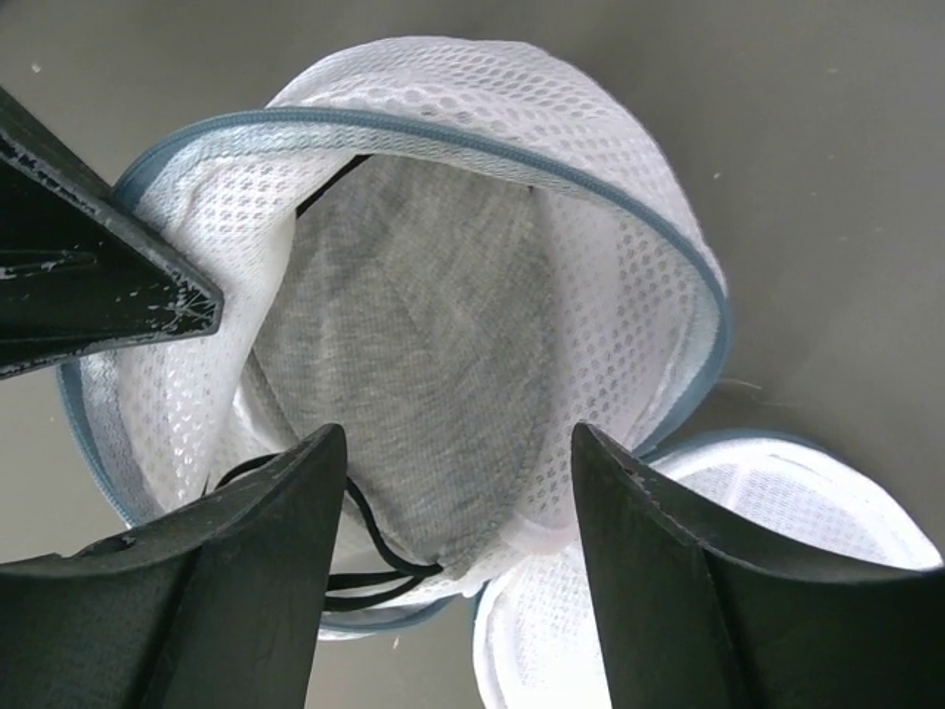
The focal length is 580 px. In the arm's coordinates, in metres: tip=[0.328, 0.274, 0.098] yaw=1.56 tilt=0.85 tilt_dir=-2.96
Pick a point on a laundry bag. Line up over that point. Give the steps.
Laundry bag: at (536, 649)
Spot straight below the gripper: (504, 400)
Error right in the image ≈ 0.017 m
Error up in the image ≈ -0.081 m
Image right, in the arm's axes = (cos(yaw), sin(yaw)) = (cos(1.56), sin(1.56)) = (0.011, 1.000)
Image up, in the arm's axes = (-sin(yaw), cos(yaw)) = (-1.000, 0.011)
Move = error right × image right + error up × image up = 0.017 × (0.011, 1.000) + (-0.081) × (-1.000, 0.011) = (0.081, 0.016) m
Target = tip + move = (0.328, 0.274) + (0.081, 0.016) = (0.409, 0.290) m
Length of the move = √(0.081² + 0.016²) = 0.083 m
Lined up already (within 0.02 m)? 0.083 ≥ 0.02, so no
